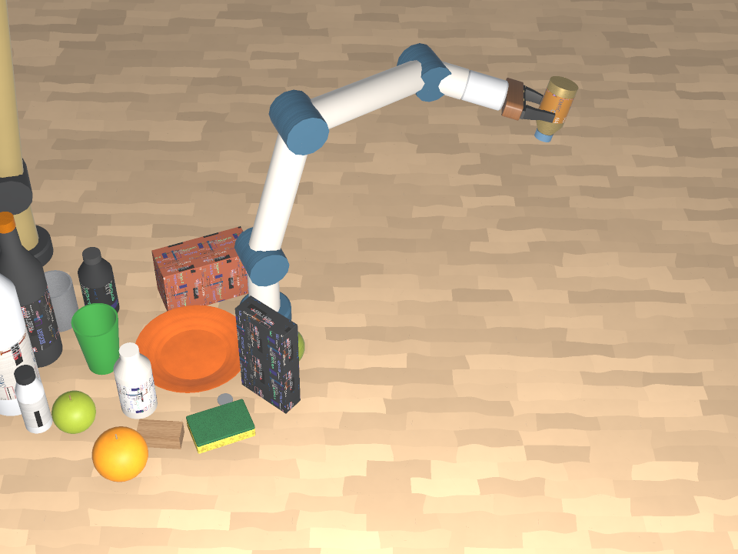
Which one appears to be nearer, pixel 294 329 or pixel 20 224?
pixel 294 329

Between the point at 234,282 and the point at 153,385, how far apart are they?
266mm

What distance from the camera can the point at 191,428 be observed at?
184.8 cm

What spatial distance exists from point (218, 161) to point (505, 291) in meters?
0.64

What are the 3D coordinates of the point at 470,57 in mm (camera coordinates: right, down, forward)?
(223, -481, 2600)

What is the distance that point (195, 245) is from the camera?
79.99 inches

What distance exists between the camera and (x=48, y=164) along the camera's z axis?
2.32m

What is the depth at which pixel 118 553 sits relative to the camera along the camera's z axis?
5.641 ft

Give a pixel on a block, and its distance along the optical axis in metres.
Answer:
(161, 433), 1.838 metres

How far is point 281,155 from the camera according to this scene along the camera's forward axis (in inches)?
70.34

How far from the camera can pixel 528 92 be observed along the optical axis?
201.7 centimetres

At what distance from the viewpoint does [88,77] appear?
8.279ft

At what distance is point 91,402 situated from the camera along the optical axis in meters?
1.85

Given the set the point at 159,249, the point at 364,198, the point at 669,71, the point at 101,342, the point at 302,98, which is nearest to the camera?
the point at 302,98

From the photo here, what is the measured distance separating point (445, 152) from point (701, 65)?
2.140ft

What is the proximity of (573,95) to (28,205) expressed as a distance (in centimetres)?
93.7

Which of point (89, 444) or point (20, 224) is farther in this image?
point (20, 224)

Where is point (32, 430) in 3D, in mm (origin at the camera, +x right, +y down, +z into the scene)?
(-528, 241, 1862)
